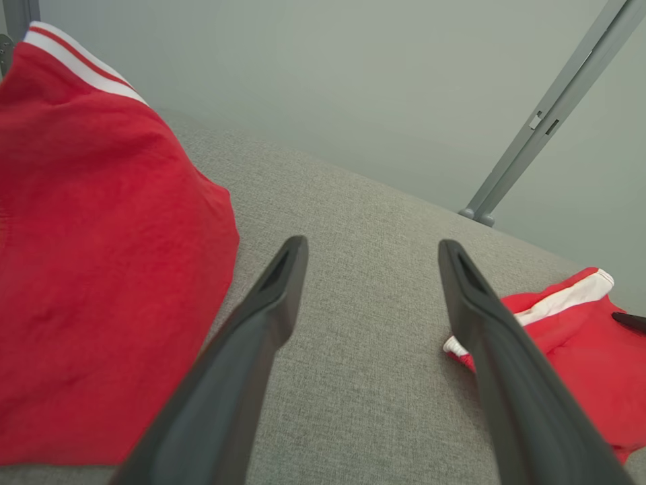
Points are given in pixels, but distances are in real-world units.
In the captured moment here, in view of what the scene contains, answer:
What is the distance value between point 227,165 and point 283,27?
33.4 centimetres

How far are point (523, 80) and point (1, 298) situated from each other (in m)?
0.713

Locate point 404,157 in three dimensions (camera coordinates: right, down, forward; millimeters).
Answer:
(169, -176, 668)

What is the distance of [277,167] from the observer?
0.342 meters

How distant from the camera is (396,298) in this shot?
0.257m

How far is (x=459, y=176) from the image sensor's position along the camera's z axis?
2.275 ft

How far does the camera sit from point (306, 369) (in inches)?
7.79

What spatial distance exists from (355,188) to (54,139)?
0.866 ft

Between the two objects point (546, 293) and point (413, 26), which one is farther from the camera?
point (413, 26)

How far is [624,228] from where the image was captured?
0.679 metres

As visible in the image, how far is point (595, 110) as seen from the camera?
1.783ft

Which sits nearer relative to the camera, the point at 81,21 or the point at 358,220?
the point at 358,220

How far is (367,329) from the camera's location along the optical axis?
22.9 cm

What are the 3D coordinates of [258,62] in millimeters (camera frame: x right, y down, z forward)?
(-108, -300, 552)

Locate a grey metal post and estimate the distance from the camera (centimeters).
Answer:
(552, 114), 56.8 centimeters

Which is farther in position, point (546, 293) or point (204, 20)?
point (204, 20)

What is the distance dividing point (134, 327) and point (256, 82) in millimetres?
525

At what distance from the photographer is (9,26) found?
0.525m
